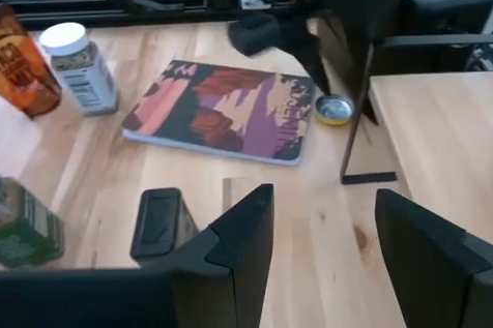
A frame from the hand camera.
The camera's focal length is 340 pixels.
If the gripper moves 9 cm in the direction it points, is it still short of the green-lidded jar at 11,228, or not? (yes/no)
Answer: yes
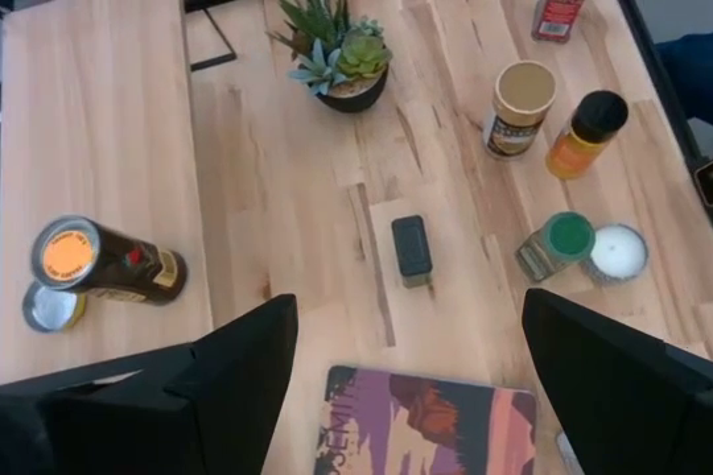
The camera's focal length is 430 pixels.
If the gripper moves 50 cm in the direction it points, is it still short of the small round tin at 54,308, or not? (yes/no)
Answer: no
